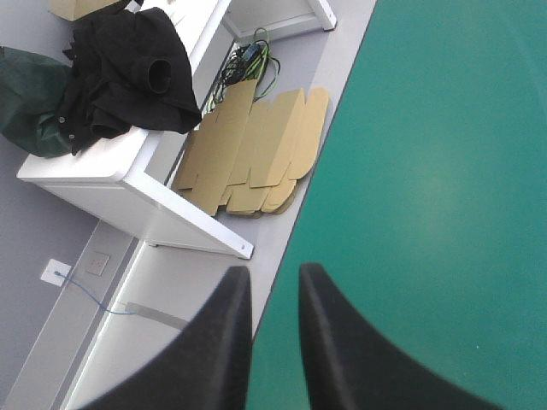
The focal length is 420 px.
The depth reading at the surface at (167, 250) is 1.423 meters.
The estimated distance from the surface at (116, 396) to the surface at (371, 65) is 0.409 meters.
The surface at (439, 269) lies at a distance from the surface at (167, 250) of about 1.242 meters.
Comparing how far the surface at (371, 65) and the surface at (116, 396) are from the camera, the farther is the surface at (371, 65).
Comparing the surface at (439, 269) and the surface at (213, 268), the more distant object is the surface at (213, 268).
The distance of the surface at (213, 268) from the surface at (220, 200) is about 0.206 meters.
